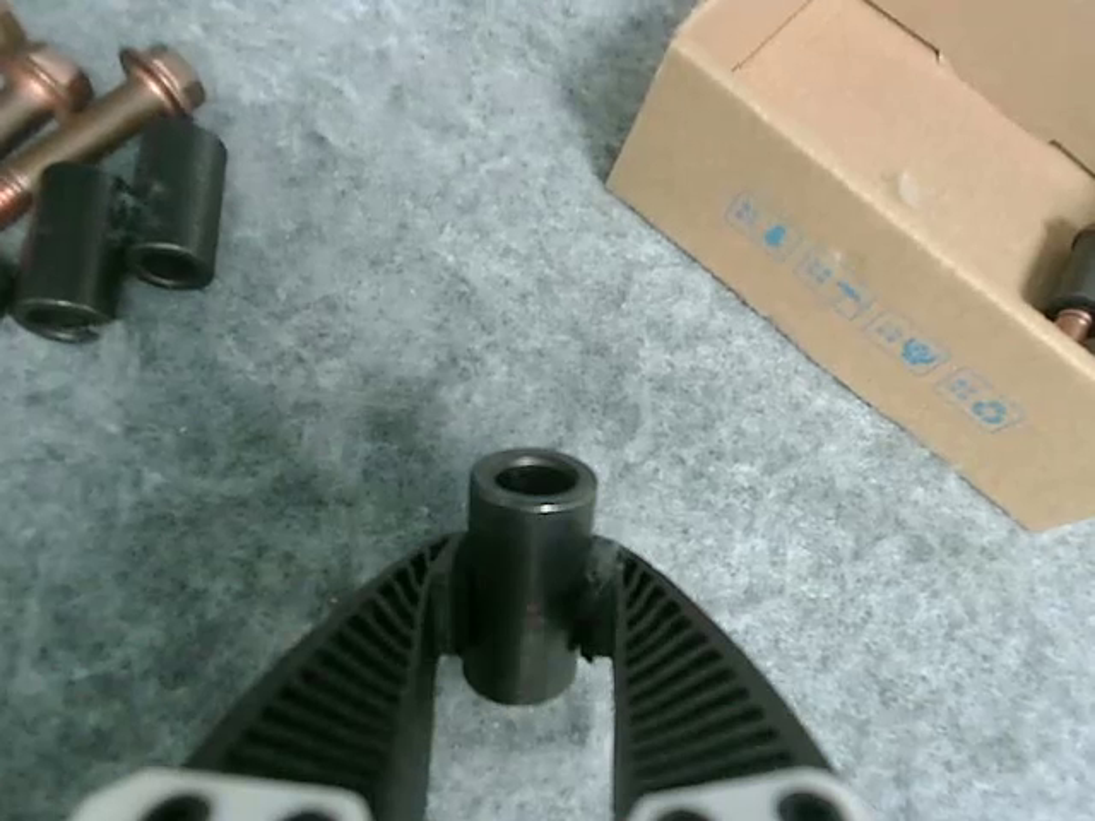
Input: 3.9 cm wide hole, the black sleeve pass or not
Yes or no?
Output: Yes.
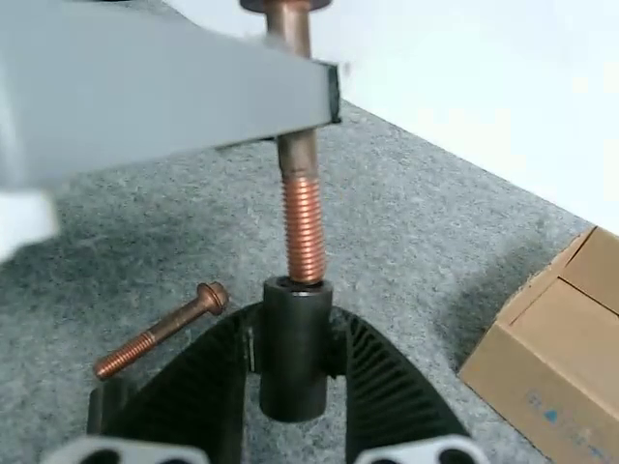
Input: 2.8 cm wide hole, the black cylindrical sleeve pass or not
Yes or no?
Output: Yes.
